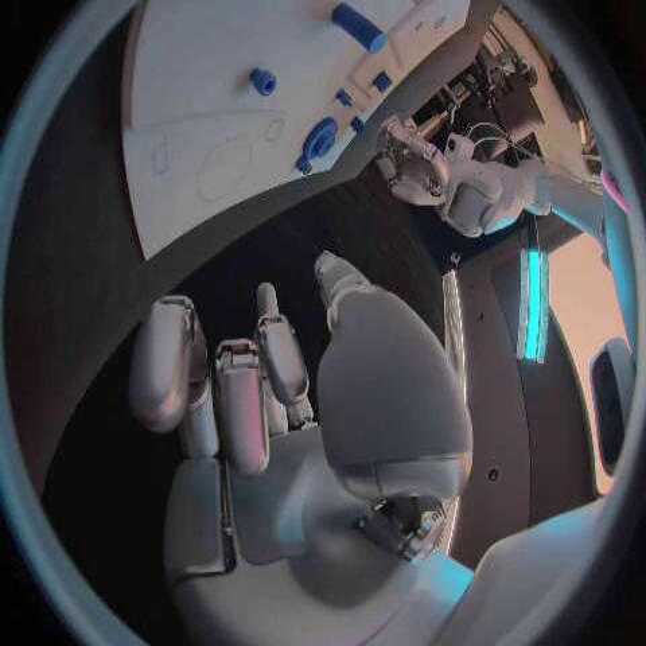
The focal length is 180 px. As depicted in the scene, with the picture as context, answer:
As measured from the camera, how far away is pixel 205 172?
0.122m

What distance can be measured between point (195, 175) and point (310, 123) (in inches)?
5.99

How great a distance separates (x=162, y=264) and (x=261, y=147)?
156mm

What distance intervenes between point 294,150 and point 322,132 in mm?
43

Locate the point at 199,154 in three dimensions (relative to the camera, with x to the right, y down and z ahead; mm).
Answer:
(-94, -107, 101)

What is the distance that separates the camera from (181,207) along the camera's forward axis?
0.127 m

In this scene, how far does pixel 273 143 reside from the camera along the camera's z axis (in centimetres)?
16.3

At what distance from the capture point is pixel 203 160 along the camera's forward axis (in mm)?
110

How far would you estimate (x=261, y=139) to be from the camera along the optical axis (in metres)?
0.144

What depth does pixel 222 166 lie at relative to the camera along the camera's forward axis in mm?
134

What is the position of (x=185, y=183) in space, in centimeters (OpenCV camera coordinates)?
(-11.2, -9.4, 11.1)

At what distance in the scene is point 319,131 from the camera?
0.626 ft

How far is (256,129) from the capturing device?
128mm

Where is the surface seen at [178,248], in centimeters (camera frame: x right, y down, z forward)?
(-16.9, -7.2, 17.3)

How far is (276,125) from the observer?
14.2 cm
